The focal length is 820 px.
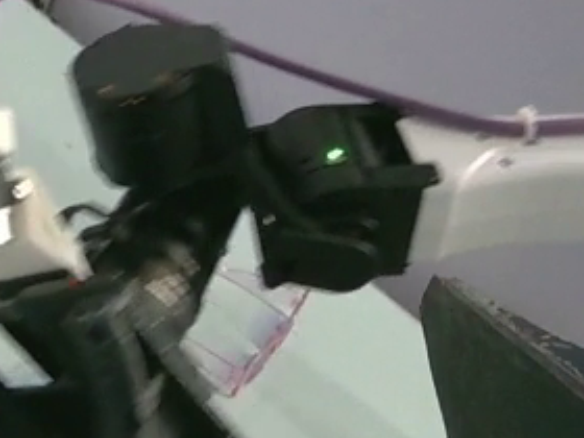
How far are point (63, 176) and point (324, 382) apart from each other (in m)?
0.31

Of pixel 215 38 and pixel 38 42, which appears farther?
pixel 38 42

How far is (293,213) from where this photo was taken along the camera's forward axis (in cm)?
36.6

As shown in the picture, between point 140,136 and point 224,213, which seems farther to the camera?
point 224,213

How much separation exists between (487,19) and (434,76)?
0.08 metres

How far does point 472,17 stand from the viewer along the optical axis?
869mm

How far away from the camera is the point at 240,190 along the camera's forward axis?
0.39 metres

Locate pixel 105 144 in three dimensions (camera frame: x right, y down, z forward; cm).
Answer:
(-7.9, -3.1, 33.5)

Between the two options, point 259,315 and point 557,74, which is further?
point 557,74

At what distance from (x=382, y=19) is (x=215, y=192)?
22.74 inches

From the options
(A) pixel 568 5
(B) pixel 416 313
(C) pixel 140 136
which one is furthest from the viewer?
(B) pixel 416 313

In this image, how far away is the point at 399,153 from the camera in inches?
15.24

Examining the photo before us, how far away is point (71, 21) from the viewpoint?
102.6 centimetres

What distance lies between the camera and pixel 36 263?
12.08 inches

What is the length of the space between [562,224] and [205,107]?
0.19 metres

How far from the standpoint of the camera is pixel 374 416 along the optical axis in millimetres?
775

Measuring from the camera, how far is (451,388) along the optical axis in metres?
0.14

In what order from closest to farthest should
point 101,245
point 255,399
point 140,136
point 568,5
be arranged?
point 140,136, point 101,245, point 255,399, point 568,5

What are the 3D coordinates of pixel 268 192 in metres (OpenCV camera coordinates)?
(-0.011, -0.012, 0.366)

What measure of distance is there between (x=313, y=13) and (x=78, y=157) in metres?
0.32

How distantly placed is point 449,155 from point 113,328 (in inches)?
7.26

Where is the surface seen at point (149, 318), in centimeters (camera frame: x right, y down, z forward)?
(-5.1, 3.5, 28.9)

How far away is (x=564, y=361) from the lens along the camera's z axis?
10.5cm
